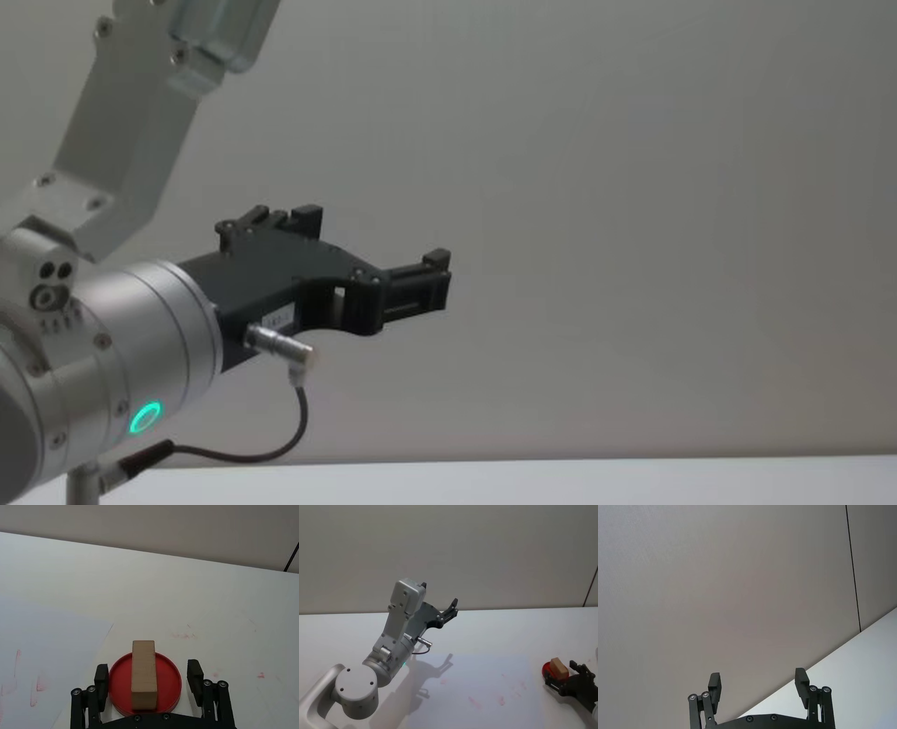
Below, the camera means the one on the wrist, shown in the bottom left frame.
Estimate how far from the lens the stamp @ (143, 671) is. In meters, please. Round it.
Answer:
About 0.16 meters from the camera.
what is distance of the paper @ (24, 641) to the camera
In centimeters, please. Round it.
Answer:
Roughly 22 centimeters from the viewpoint.
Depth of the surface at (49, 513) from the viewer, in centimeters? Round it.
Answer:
Its depth is about 37 centimeters.
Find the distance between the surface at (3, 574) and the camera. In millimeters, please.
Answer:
About 310 millimeters from the camera.
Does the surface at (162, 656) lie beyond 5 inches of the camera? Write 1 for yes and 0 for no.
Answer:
1
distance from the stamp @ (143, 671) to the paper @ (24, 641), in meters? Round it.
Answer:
Somewhere around 0.14 meters.
